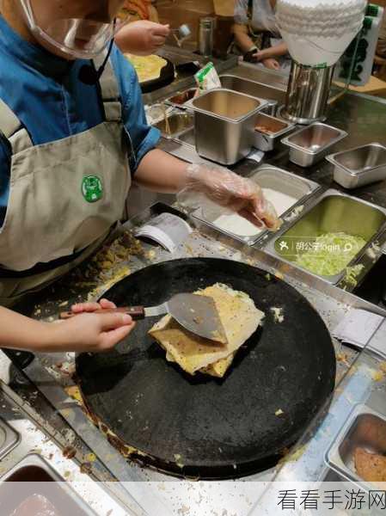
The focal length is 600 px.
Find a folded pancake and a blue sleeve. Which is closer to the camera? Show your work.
Folded pancake: pixel (205, 348), depth ≈ 94.3 cm
Blue sleeve: pixel (133, 108), depth ≈ 106.8 cm
Compare the depths: 94.3 < 106.8
Answer: folded pancake
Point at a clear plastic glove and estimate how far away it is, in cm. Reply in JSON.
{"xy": [231, 194], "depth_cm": 108.2}
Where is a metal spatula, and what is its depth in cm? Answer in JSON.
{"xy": [180, 311], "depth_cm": 97.4}
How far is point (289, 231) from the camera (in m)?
1.23
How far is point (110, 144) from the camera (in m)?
0.99
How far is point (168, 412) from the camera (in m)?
0.89
